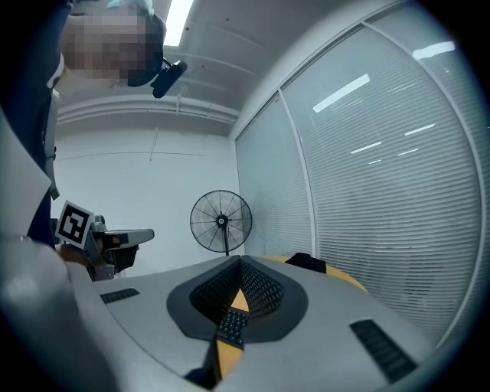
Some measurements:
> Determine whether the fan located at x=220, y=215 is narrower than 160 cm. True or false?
True
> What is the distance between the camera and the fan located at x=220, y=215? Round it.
It's about 54 in away.
